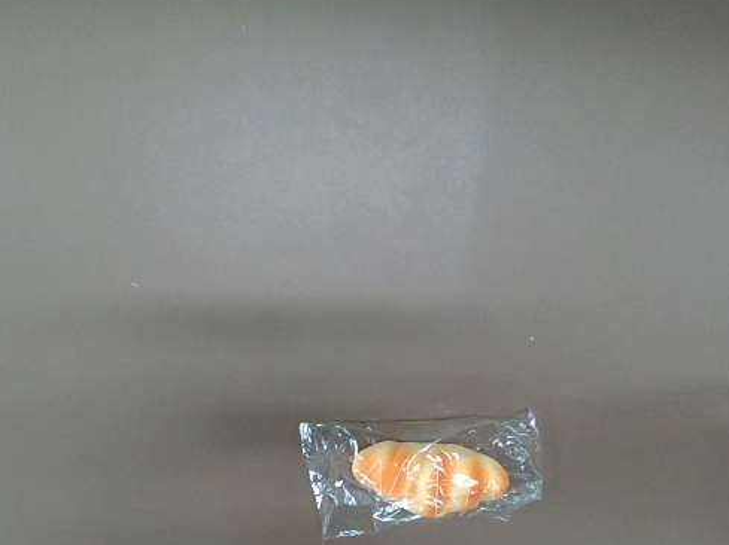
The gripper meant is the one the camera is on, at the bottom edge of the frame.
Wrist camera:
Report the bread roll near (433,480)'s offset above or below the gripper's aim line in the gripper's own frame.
It's 101 mm down.
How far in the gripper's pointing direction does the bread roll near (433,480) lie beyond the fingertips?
Around 298 mm to go.
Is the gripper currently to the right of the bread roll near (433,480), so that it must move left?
No
